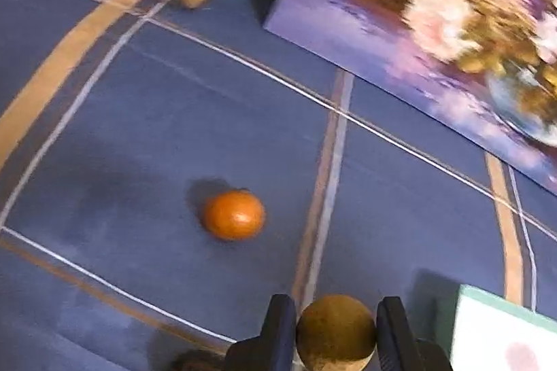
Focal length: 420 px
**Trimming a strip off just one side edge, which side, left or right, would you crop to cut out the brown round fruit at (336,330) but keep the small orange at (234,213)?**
right

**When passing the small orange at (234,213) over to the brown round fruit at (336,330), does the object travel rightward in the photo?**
yes

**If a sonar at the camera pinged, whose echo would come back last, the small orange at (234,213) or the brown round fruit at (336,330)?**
the small orange

